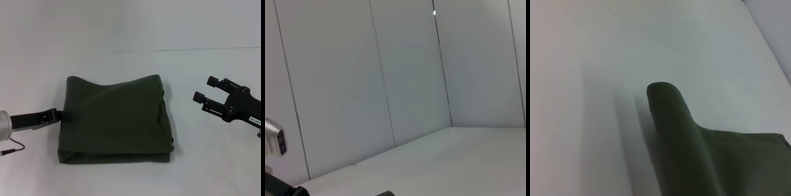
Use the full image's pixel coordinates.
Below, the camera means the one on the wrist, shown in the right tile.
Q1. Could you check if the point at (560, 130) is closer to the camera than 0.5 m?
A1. Yes

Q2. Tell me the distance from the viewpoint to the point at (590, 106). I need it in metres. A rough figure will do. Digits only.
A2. 0.24

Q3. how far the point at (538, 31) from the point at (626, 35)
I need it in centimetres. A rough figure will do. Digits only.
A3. 12

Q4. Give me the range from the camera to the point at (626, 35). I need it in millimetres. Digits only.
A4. 348

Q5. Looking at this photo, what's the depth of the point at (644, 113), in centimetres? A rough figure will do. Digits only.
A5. 29

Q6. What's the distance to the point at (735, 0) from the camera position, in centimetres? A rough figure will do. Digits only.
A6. 103

